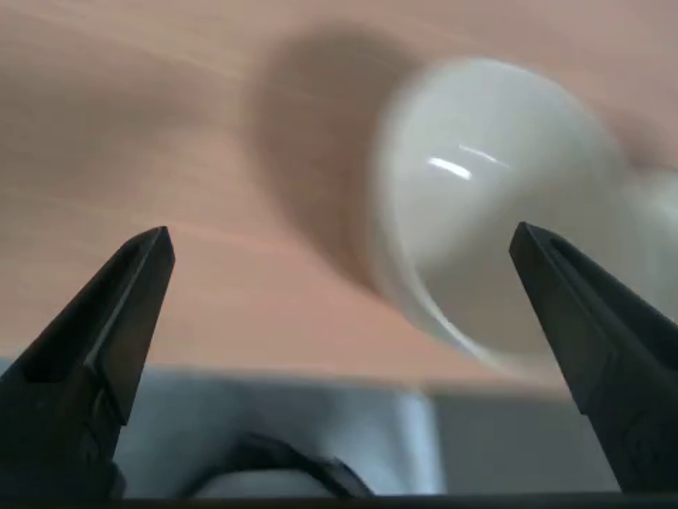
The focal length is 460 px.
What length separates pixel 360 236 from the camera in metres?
0.22

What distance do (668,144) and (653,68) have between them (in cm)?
7.4

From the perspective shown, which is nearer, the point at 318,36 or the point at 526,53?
the point at 318,36

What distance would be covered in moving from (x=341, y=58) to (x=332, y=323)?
0.14 meters

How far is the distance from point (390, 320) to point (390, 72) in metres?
0.14

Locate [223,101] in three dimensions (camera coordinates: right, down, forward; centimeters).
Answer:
(-5.3, -7.0, 20.7)

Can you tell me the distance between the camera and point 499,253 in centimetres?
26.1

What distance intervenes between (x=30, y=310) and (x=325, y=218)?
0.413ft

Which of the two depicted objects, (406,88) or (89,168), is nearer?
(89,168)

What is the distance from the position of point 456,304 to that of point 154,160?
0.16 meters

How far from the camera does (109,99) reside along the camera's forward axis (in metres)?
0.18

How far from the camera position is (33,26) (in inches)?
6.87

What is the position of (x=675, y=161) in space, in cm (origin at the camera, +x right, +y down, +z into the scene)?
(27.6, -7.6, 39.0)

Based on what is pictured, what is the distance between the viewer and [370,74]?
0.830ft

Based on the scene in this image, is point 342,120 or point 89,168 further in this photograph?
point 342,120

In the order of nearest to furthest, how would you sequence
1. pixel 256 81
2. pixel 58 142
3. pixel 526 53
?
pixel 58 142 → pixel 256 81 → pixel 526 53

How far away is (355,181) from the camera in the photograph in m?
0.23

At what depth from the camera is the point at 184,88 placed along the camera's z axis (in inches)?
7.84

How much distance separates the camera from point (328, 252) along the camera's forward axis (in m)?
0.21

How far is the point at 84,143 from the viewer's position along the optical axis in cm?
17.3

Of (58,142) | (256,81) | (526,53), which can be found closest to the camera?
(58,142)

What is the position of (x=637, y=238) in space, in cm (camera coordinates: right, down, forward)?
(14.1, -0.8, 22.4)

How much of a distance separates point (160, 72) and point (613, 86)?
34.7cm
